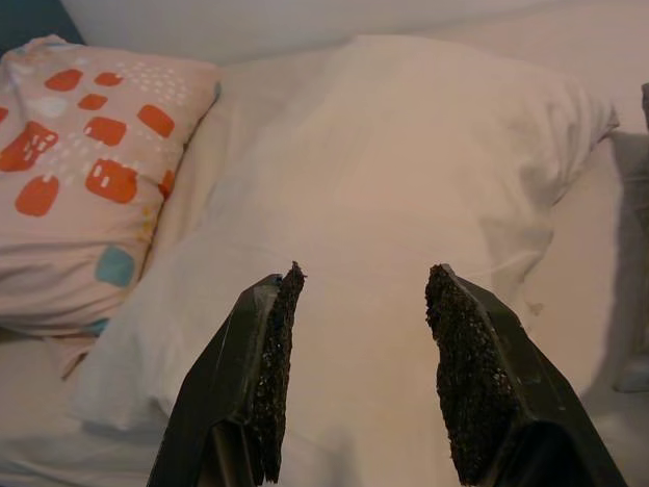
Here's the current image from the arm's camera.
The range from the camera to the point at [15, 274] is 48.9 centimeters.
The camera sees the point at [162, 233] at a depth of 62.5 centimeters.
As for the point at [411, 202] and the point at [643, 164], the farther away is the point at [643, 164].
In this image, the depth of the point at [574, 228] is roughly 47.3 centimeters.
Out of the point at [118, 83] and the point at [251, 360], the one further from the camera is the point at [118, 83].
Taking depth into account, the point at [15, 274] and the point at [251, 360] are 54.1 centimeters apart.
